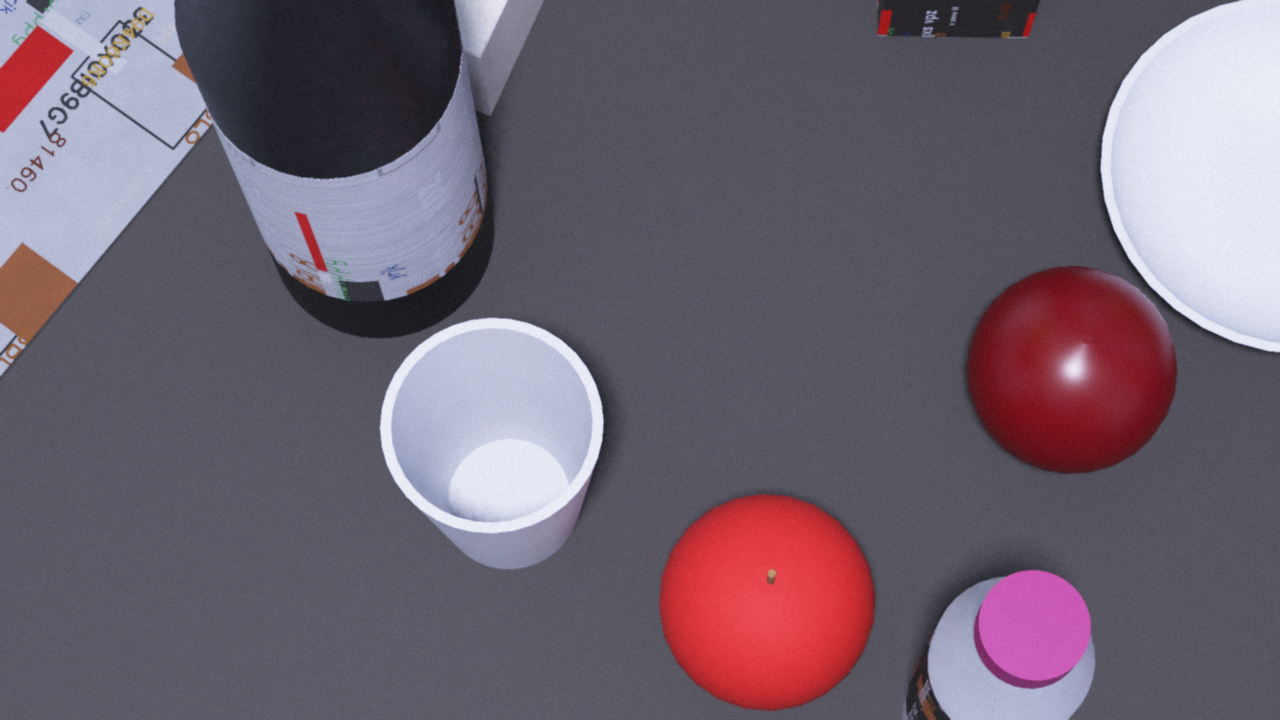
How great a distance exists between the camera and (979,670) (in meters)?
0.728

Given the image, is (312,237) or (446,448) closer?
(312,237)

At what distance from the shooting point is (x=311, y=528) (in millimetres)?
870

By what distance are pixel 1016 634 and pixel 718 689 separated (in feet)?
0.438

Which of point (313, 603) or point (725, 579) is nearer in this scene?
point (725, 579)

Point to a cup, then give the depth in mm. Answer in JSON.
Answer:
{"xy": [494, 438], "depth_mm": 872}

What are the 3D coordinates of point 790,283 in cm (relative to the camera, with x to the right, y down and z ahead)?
(5.1, -2.6, 89.3)

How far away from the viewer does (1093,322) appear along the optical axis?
81.9cm

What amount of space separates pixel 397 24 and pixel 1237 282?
0.331 meters

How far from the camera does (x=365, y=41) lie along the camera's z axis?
2.276 feet

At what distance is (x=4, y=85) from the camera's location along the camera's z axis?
1853 mm

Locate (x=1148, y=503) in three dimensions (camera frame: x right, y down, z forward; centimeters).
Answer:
(16.7, 4.7, 87.0)

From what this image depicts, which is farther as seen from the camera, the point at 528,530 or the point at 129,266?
the point at 129,266

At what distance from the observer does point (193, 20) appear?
0.706 meters

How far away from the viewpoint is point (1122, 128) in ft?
2.900

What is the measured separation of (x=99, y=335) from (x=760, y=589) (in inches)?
9.80

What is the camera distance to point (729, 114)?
0.912 meters

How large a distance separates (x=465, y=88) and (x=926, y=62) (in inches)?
8.26
